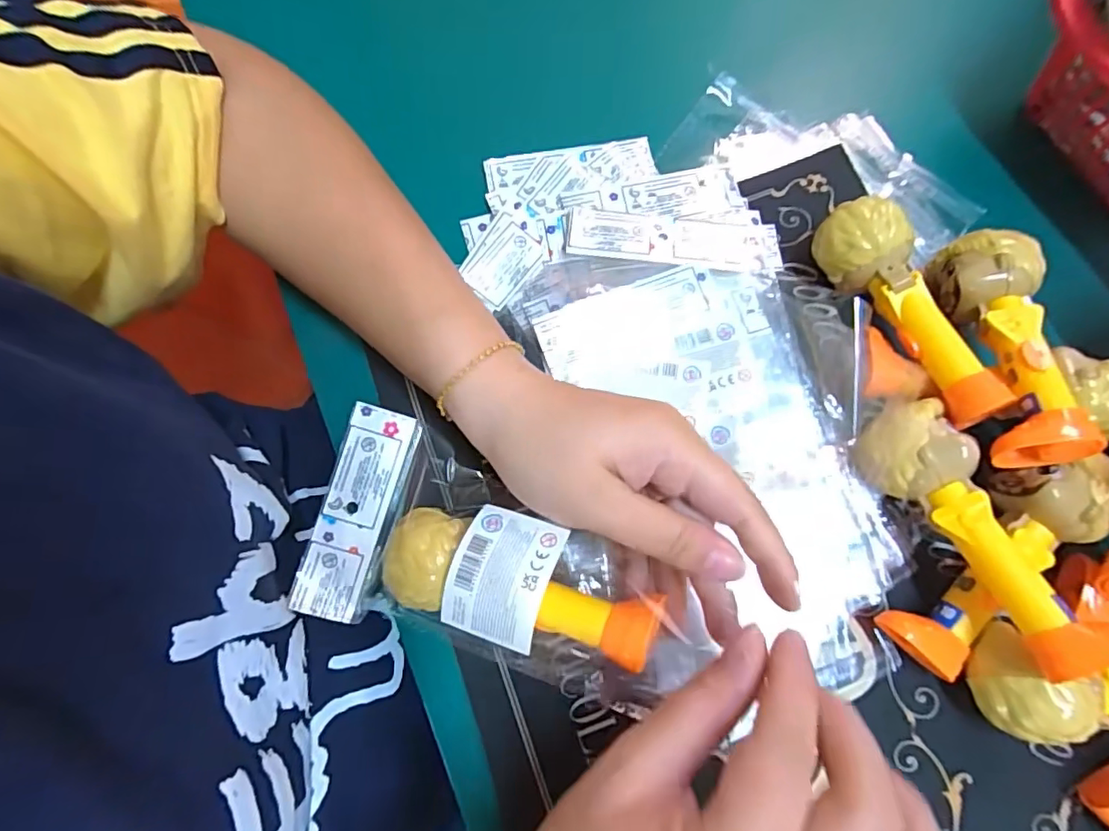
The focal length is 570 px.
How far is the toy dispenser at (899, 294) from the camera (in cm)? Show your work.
Endpoints: (840, 204), (975, 424)
True size ≈ 12.8 cm
Size in pixels = √((975 - 840)² + (424 - 204)²) = 258 px
Depth = focal length · true size / size in pixels = 570 · 12.8 / 258 = 28.3 cm
